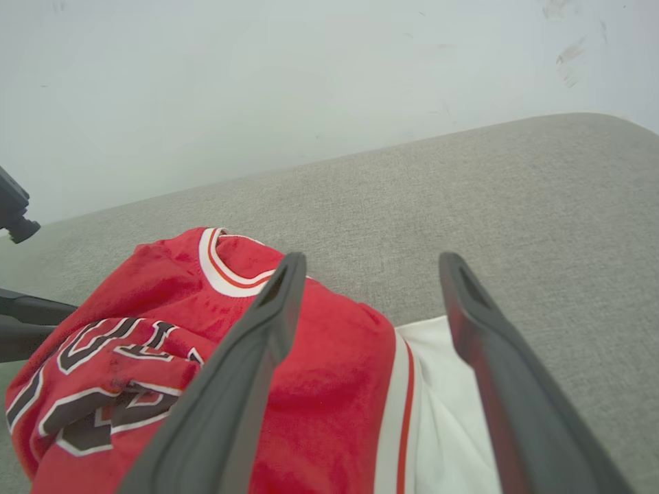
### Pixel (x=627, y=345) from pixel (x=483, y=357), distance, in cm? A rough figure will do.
16 cm.

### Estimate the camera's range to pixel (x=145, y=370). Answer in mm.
177 mm.

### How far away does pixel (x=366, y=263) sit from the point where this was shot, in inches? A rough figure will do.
10 in.

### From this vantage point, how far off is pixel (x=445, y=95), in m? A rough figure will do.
0.54 m.

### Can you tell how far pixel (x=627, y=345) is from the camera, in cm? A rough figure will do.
16 cm.

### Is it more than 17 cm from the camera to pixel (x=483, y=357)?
No.

